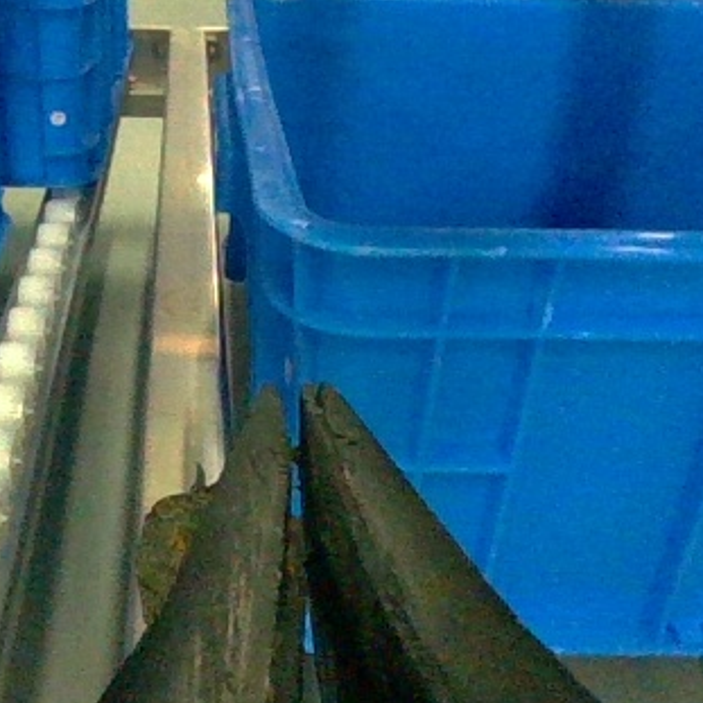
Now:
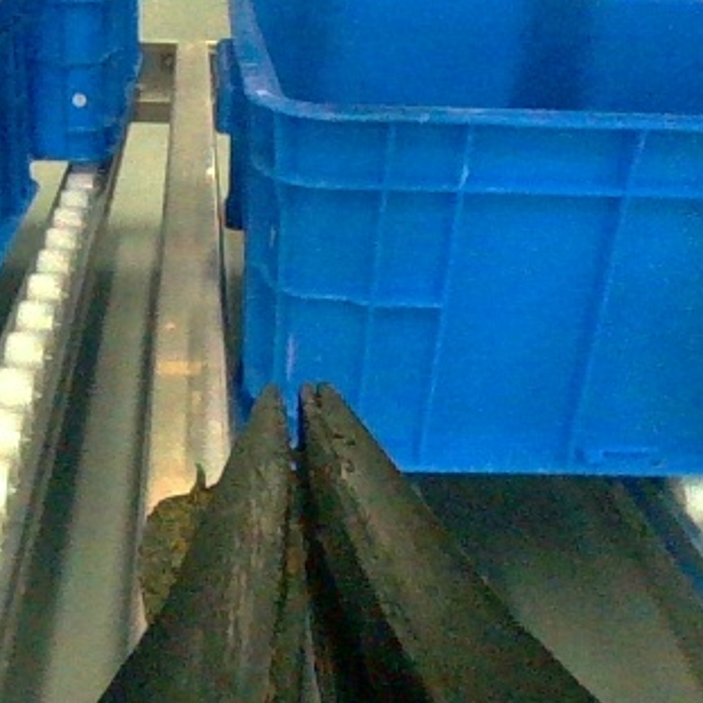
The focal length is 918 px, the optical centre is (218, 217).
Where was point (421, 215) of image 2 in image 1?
[486, 366]
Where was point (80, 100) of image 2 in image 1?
[59, 119]
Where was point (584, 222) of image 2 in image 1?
[699, 372]
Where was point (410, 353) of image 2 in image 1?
[464, 522]
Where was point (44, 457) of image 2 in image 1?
[8, 609]
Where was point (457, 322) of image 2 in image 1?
[526, 487]
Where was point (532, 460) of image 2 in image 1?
[612, 638]
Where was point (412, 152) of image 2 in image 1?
[478, 291]
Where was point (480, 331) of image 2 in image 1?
[555, 497]
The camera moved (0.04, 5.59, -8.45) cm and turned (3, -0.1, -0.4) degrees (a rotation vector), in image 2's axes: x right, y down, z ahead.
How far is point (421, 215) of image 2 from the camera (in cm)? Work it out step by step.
Same point in image 1: (486, 366)
Lens distortion: small
Without the rotation = (486, 366) rotated by (-3, 0.1, 0.4) degrees = (489, 418)
Shift in y = 418 - 215 = 203 px
Pixels from centre = 418 - 217 = 201 px
Depth = (focal length · move down - pixels from centre · move ahead) / shift = (918 · 5.59 - 201 · (-8.45)) / 203 = (5131.62 - (-1698.45)) / 203 = 6830.07 / 203 = 33.6 cm
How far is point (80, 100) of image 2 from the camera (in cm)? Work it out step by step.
Same point in image 1: (59, 119)
Lens distortion: small
Without the rotation = (59, 119) rotated by (-3, 0.1, 0.4) degrees = (62, 166)
Shift in y = 166 - 100 = 66 px
Pixels from centre = 166 - 217 = -51 px
Depth = (focal length · move down - pixels from centre · move ahead) / shift = (918 · 5.59 - (-51) · (-8.45)) / 66 = (5131.62 - 430.95) / 66 = 4700.67 / 66 = 71.2 cm
